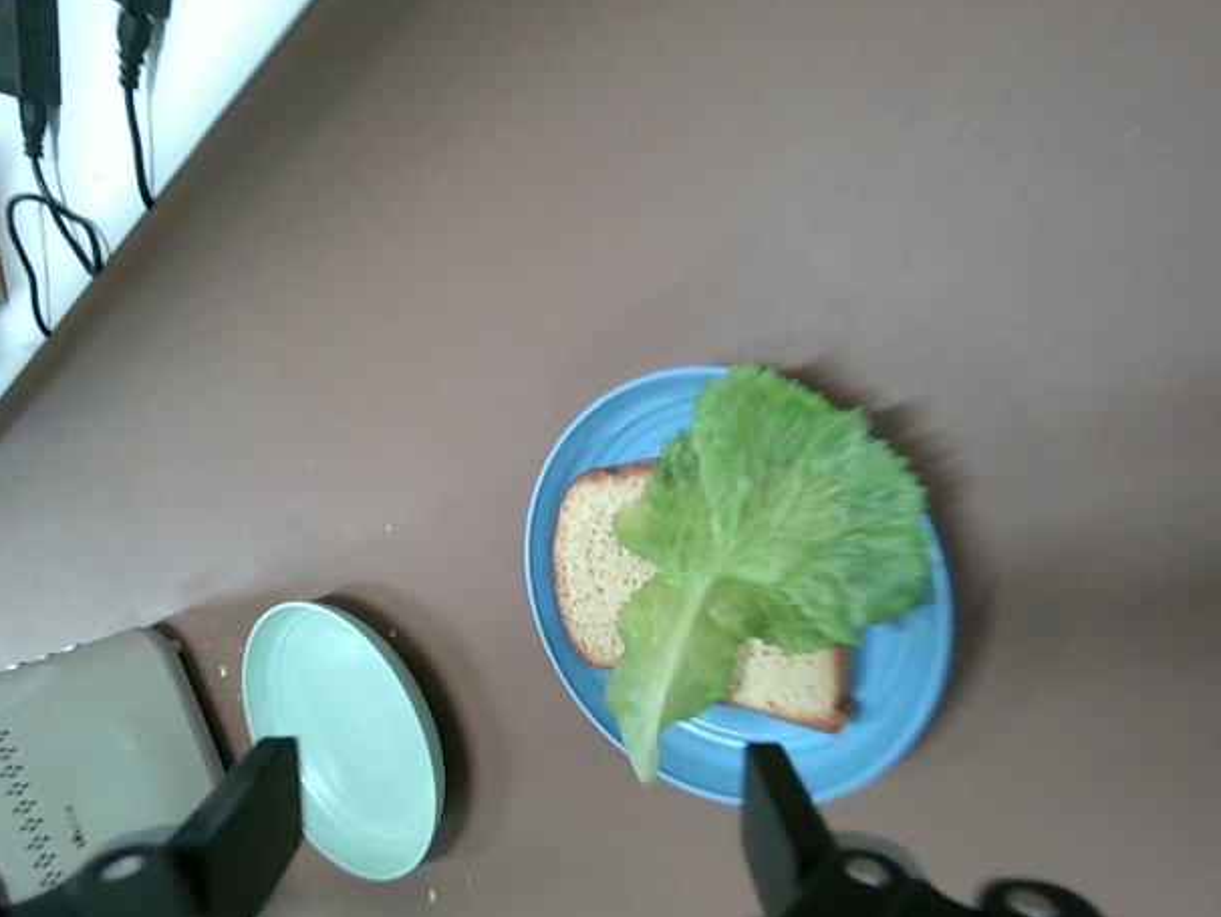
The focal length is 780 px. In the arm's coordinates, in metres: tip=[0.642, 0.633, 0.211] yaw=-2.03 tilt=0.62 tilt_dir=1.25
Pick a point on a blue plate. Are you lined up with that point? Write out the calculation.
Blue plate: at (901, 662)
Spot straight below the gripper: (798, 567)
Error right in the image ≈ 0.032 m
Error up in the image ≈ -0.044 m
Image right, in the arm's axes = (cos(yaw), sin(yaw)) = (cos(-2.03), sin(-2.03)) = (-0.443, -0.896)
Image up, in the arm's axes = (-sin(yaw), cos(yaw)) = (0.896, -0.443)
Move = error right · image right + error up · image up = 0.032 · (-0.443, -0.896) + (-0.044) · (0.896, -0.443) = (-0.054, -0.009) m
Goal = tip + move = (0.642, 0.633) + (-0.054, -0.009) = (0.588, 0.624) m
Distance to move = √((-0.054)² + (-0.009)²) = 0.055 m
Lined up (within 0.02 m)? 0.055 ≥ 0.02, so no
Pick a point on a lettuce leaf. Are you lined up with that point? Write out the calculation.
Lettuce leaf: at (774, 520)
Spot straight below the gripper: (798, 567)
Error right in the image ≈ -0.011 m
Error up in the image ≈ 0.016 m
Image right, in the arm's axes = (cos(yaw), sin(yaw)) = (cos(-2.03), sin(-2.03)) = (-0.443, -0.896)
Image up, in the arm's axes = (-sin(yaw), cos(yaw)) = (0.896, -0.443)
Move = error right · image right + error up · image up = -0.011 · (-0.443, -0.896) + 0.016 · (0.896, -0.443) = (0.019, 0.003) m
Goal = tip + move = (0.642, 0.633) + (0.019, 0.003) = (0.661, 0.636) m
Distance to move = √(0.019² + 0.003²) = 0.019 m
Lined up (within 0.02 m)? 0.019 < 0.02, so yes
